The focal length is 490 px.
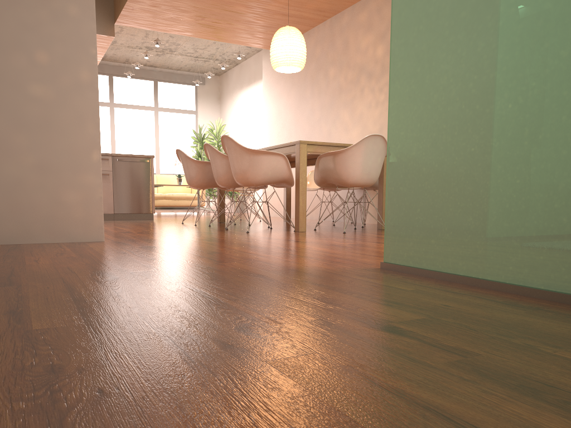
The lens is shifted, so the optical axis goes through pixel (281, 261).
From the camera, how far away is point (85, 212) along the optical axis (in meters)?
3.26

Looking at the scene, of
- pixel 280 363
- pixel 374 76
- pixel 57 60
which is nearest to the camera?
pixel 280 363

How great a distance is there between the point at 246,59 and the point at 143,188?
5.50 metres

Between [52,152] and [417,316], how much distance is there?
2.76 m

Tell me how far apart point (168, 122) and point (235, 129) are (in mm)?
1659

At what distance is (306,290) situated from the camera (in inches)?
61.5

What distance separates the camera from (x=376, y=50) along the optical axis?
5.99 meters

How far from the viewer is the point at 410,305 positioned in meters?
1.35

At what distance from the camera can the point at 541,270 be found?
4.74ft

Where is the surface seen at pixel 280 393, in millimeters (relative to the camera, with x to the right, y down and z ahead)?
(-3, 194, 725)

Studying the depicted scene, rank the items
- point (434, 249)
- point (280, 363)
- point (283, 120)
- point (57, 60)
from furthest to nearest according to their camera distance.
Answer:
point (283, 120), point (57, 60), point (434, 249), point (280, 363)

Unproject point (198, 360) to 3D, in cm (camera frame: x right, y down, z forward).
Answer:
(-15, 17, 87)

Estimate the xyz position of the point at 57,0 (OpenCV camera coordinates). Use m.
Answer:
(-1.39, -1.62, 3.06)

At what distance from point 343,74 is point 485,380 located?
6452mm

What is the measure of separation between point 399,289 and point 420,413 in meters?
0.95

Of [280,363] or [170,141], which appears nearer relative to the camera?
[280,363]

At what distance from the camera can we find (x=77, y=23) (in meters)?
3.12

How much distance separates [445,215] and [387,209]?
0.32 m

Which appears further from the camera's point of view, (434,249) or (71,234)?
(71,234)

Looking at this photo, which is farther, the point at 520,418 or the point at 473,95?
the point at 473,95

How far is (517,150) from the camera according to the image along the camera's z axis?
1.49 meters

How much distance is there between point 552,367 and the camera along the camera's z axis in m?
0.84

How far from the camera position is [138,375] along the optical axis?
0.79m
